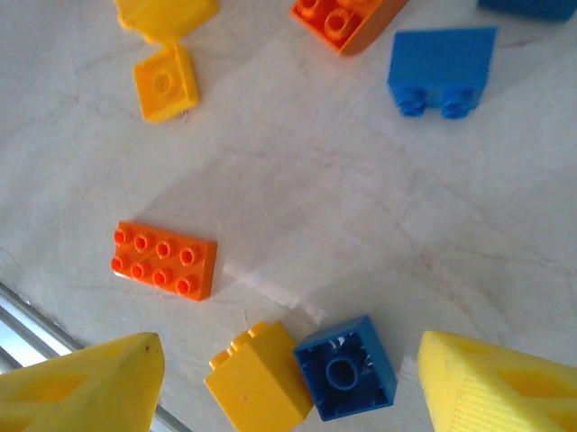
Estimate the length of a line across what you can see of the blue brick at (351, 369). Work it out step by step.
Real size ≈ 3.6 cm
Edge pixels: (308, 387), (386, 355)
Apparent size = √((386 − 308)² + (387 − 355)²) = 84 px
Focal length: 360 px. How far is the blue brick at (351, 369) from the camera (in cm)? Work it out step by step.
Distance from the camera = focal length × real size / apparent size = 360 × 3.6 / 84 = 15.4 cm
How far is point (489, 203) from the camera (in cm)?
14.0
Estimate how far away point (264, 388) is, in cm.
14.7
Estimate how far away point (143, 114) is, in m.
0.19
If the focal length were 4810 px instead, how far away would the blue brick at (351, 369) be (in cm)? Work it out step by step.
Distance from the camera = focal length × real size / apparent size = 4810 × 3.6 / 84 = 206.1 cm
